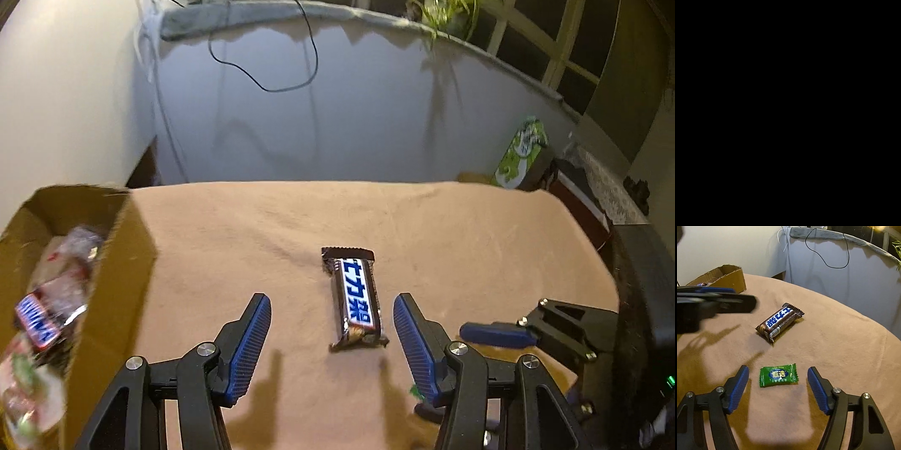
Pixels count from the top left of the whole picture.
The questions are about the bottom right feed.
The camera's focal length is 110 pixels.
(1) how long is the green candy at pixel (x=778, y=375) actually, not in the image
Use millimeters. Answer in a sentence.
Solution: Physically, the green candy at pixel (x=778, y=375) is about 46 millimeters in length.
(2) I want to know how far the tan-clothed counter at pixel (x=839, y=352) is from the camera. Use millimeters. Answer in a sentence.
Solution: The camera is separated from the tan-clothed counter at pixel (x=839, y=352) by 142 millimeters.
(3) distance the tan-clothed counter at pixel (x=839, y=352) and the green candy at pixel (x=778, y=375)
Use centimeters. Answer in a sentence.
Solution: The distance separating the tan-clothed counter at pixel (x=839, y=352) and the green candy at pixel (x=778, y=375) is roughly 9.3 centimeters.
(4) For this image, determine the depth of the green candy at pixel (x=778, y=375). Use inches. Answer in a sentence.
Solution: From the viewpoint of this photo, the green candy at pixel (x=778, y=375) is 5.0 inches away.
